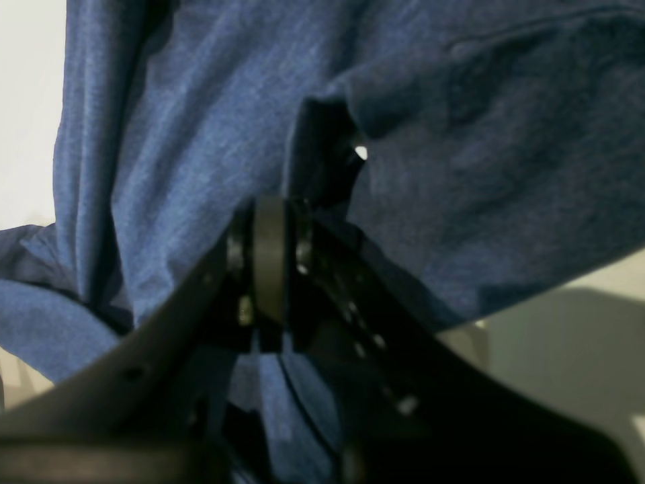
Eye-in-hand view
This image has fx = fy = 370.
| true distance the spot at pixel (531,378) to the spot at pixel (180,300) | 11.8 cm. |
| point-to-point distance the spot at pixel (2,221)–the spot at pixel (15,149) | 5.7 cm. |
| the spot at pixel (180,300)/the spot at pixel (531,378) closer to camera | The spot at pixel (180,300). |
